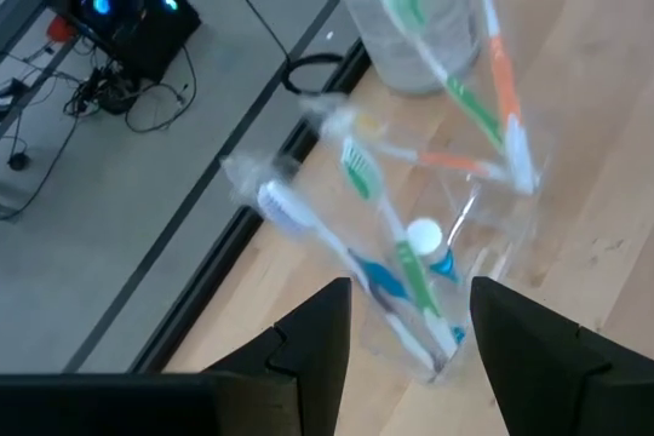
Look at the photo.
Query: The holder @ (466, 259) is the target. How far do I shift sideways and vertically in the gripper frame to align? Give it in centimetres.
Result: Shift 6.4 centimetres to the right and 7.9 centimetres down.
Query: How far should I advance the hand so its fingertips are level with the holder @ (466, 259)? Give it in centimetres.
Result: The holder @ (466, 259) is 18.6 centimetres ahead.
